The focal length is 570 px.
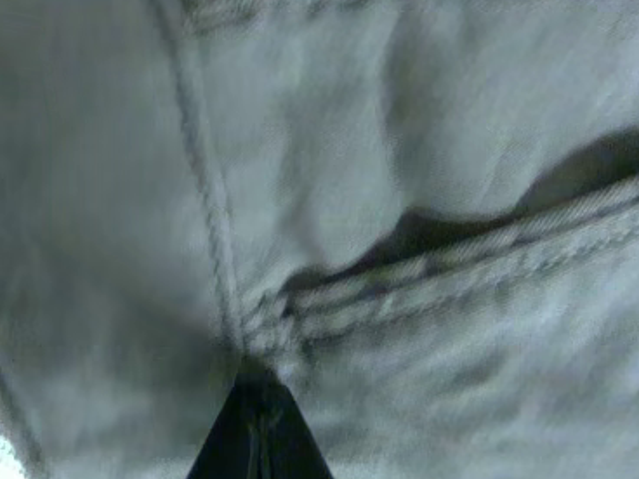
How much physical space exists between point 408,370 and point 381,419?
0.011 meters

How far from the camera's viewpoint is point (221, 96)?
3.40 inches

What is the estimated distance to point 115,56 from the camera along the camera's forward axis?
0.265 feet

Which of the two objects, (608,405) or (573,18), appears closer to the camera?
(573,18)

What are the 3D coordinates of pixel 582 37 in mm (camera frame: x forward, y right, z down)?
(101, 45, -35)

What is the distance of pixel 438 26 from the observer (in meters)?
0.093

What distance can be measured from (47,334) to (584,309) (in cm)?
10.0

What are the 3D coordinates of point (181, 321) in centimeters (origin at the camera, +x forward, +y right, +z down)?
(9.5, -2.4, 1.4)

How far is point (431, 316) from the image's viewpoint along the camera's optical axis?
10.5 centimetres

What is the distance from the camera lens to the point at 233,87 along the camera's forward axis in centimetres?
8.6

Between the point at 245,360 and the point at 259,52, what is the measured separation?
0.171 ft

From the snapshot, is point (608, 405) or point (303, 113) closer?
point (303, 113)

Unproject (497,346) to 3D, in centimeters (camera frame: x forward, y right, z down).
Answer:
(11.1, 3.3, 2.0)

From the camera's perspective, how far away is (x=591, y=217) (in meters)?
0.110

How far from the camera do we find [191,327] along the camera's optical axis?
96 mm

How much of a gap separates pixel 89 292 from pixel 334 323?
0.042 meters

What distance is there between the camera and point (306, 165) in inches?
3.70

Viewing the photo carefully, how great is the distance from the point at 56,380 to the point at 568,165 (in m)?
0.098

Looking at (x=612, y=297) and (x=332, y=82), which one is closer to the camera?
(x=332, y=82)

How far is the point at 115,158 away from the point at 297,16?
3.6 cm

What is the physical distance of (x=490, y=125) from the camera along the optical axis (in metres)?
0.100
